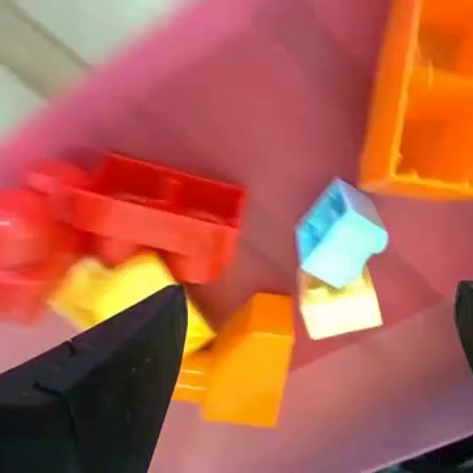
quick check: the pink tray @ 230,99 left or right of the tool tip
left
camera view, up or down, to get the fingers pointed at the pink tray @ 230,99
up
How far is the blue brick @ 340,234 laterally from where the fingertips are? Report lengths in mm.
9 to the right
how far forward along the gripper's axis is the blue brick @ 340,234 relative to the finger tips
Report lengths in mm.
59
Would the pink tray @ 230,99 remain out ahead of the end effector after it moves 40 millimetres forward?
yes
